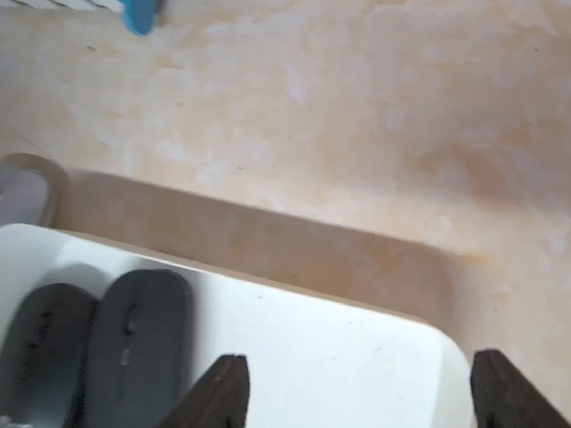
The spot at pixel (448, 227) is at a depth of 19 cm.
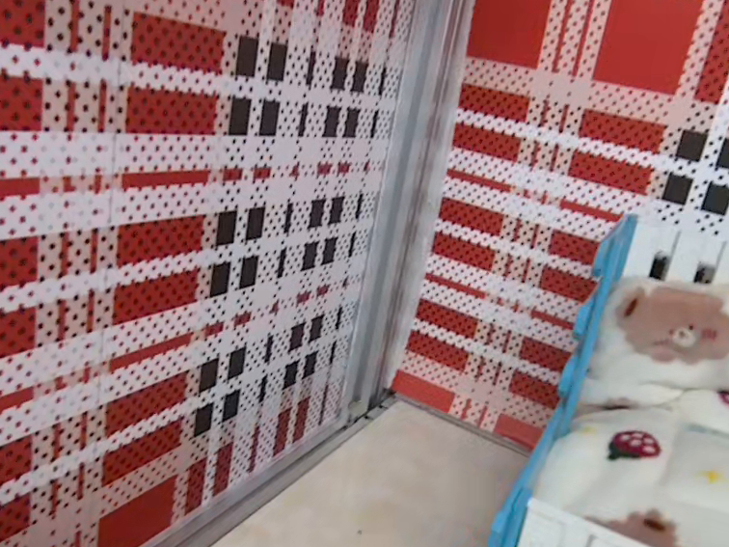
The spot at pixel (379, 270) is at a depth of 62 cm.
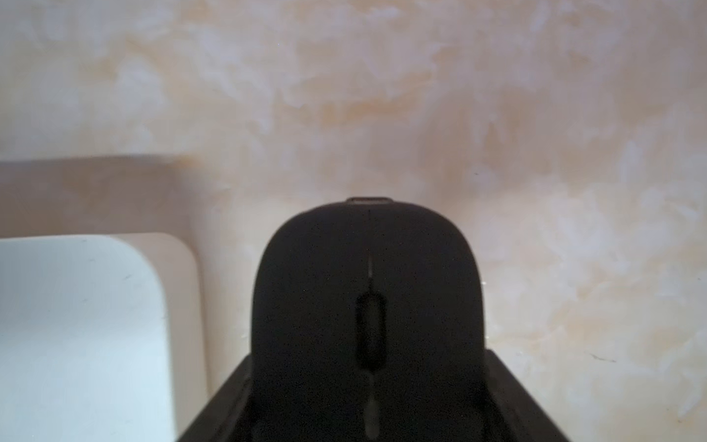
The spot at pixel (8, 384) is at a depth of 19 cm.
